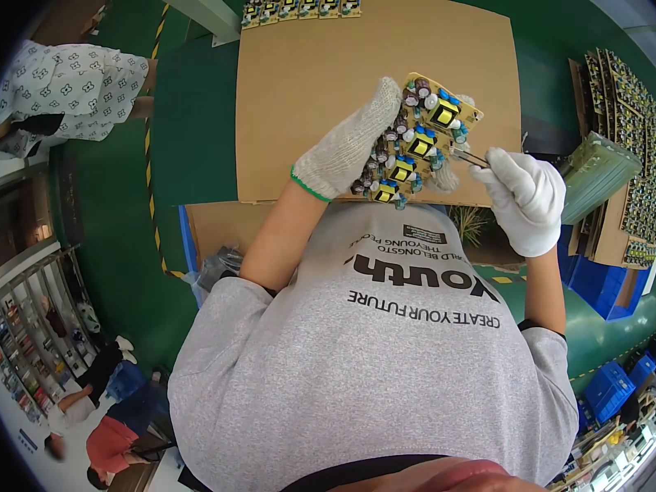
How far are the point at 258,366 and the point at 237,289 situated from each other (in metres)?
0.13

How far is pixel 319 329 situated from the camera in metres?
0.18

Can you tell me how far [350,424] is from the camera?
0.13 meters

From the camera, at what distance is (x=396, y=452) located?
11.4 cm

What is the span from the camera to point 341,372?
15.9 cm

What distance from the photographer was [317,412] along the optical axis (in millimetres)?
137

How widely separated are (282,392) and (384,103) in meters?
0.20

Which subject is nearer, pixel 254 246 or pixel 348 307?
pixel 348 307

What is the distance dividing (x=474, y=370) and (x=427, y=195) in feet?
1.02

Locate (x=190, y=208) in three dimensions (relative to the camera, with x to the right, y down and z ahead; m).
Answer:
(-0.441, -0.119, 0.717)

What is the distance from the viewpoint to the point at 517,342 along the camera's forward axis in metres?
0.17

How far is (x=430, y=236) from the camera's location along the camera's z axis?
1.000 feet

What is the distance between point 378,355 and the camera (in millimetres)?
171

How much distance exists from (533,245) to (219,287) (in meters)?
0.34

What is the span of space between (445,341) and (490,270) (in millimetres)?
760

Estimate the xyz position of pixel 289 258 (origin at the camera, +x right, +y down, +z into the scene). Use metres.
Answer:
(-0.045, 0.015, 0.296)

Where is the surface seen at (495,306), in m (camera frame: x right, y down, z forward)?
(0.150, 0.056, 0.189)

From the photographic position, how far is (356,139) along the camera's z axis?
172 millimetres

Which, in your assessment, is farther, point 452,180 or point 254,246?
point 254,246

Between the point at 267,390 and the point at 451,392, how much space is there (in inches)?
5.13
